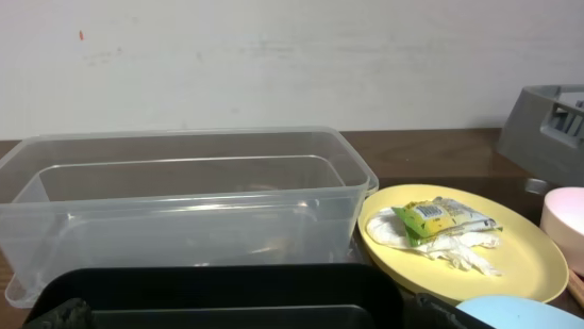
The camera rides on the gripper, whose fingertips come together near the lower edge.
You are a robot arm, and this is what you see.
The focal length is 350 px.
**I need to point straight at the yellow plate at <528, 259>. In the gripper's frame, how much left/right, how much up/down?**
right by 275 millimeters and down by 133 millimeters

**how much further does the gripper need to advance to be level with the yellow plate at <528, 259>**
approximately 200 millimeters

